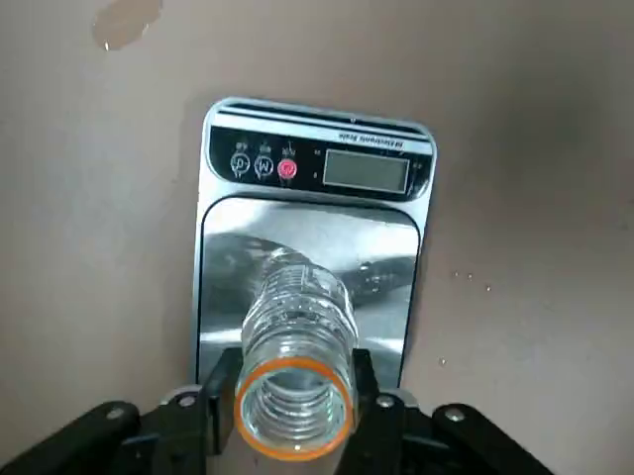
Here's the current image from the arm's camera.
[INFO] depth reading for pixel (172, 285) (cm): 26.8
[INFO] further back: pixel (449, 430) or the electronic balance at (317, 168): electronic balance at (317, 168)
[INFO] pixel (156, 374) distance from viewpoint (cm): 28.0
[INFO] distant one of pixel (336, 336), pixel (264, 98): pixel (264, 98)
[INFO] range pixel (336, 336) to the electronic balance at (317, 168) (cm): 11.9
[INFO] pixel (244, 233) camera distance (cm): 23.9
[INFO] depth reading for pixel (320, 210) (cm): 24.4
